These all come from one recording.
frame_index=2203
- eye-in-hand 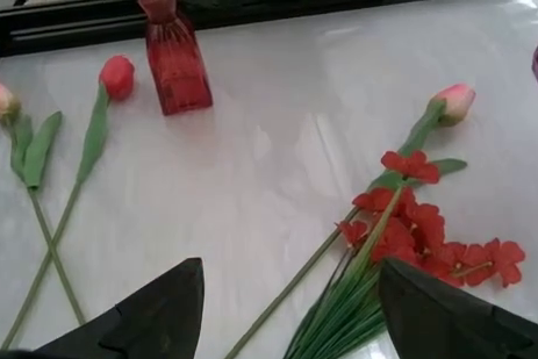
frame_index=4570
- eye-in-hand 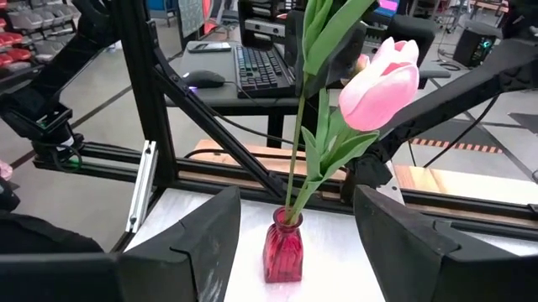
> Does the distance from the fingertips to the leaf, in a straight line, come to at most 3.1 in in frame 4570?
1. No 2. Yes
1
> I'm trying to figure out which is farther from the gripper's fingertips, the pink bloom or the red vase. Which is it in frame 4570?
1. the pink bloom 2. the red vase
2
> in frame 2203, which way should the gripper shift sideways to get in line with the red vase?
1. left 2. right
1
